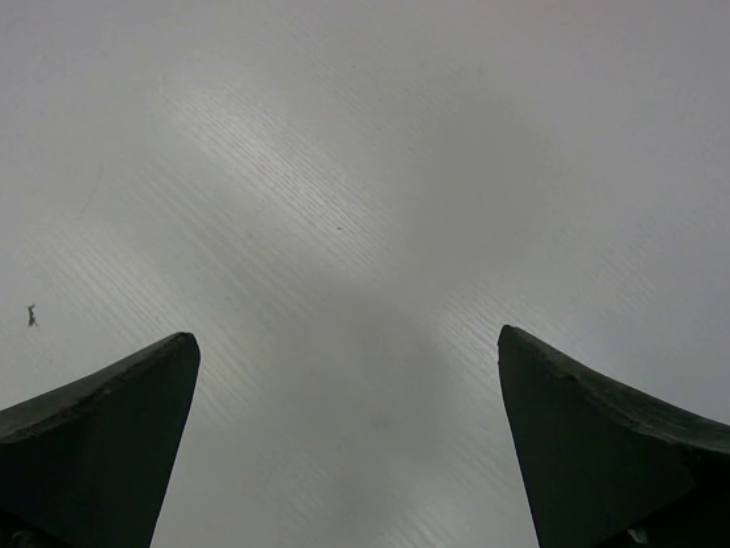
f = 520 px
> Can you estimate how far the surface at (x=429, y=519) is from the surface at (x=21, y=337)?
A. 7 in B. 20 in C. 10 in D. 14 in
C.
> Which object lies further away from the lens, the surface at (x=623, y=519) or the surface at (x=285, y=202)?
A. the surface at (x=623, y=519) B. the surface at (x=285, y=202)
B.
> Looking at this photo, would you say the surface at (x=58, y=57) is nearer to the camera than the surface at (x=429, y=519)?
A. Yes B. No
B.
